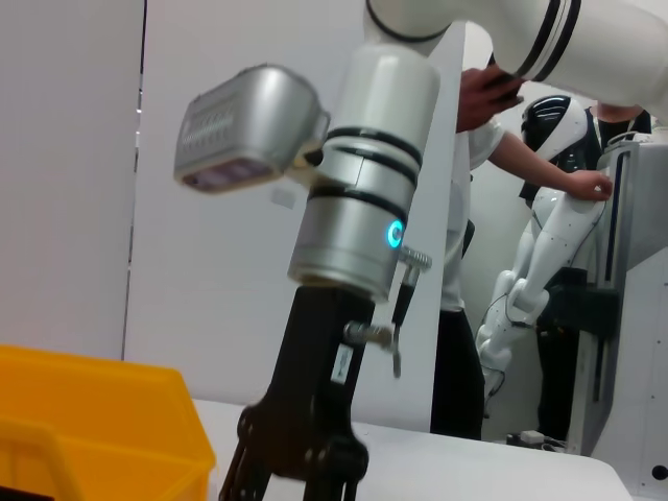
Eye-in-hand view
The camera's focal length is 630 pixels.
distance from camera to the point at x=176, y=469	44.8 cm
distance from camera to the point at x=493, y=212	244.0 cm
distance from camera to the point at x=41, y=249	66.9 cm
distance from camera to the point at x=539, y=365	221.5 cm
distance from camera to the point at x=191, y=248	82.0 cm
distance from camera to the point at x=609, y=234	190.0 cm
